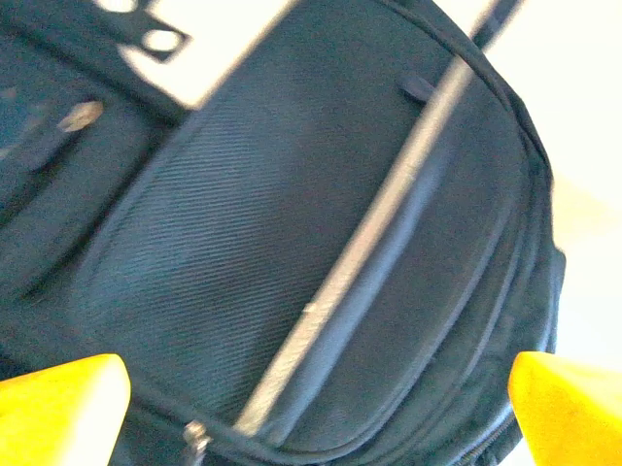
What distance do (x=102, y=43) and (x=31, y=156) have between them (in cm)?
7.6

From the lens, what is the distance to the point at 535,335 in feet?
0.679

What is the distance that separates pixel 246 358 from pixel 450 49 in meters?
0.212

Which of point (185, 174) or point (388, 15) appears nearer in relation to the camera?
point (185, 174)

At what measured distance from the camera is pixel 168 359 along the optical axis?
0.533 feet

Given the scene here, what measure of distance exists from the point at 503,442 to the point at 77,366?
0.218 meters

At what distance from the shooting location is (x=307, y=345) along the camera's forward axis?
16.7 centimetres

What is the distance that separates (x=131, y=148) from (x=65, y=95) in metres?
0.050

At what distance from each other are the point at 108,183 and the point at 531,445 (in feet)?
0.677

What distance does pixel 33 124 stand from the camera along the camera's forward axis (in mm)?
206

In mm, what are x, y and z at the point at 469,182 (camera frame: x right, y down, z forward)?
(86, -27, 208)

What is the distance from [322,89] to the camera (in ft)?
0.709

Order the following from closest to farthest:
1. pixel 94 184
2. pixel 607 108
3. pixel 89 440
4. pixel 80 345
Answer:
pixel 89 440, pixel 80 345, pixel 94 184, pixel 607 108

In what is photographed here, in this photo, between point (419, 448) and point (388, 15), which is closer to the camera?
point (419, 448)

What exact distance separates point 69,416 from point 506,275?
20.0 cm

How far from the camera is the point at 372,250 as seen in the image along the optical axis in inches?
7.34

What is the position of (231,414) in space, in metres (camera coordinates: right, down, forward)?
(-0.034, 0.077, 0.160)

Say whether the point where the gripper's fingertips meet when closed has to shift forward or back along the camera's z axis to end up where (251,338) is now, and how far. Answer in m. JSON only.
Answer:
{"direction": "forward", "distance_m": 0.076}

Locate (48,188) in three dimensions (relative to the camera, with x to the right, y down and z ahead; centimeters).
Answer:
(-13.7, -2.2, 19.6)

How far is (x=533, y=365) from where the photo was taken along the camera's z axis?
8.5 centimetres

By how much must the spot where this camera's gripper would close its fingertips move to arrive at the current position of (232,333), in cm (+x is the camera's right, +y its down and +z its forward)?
(-3.7, 1.1, 7.6)

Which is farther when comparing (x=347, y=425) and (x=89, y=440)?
(x=347, y=425)

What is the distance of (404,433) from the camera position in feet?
0.619

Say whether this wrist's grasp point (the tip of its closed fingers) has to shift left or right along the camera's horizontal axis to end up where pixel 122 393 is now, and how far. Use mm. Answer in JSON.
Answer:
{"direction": "left", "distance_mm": 48}

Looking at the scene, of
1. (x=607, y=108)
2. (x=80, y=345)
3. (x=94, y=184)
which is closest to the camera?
(x=80, y=345)

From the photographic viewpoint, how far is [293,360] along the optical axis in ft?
0.543

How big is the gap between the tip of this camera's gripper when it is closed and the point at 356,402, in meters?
0.091
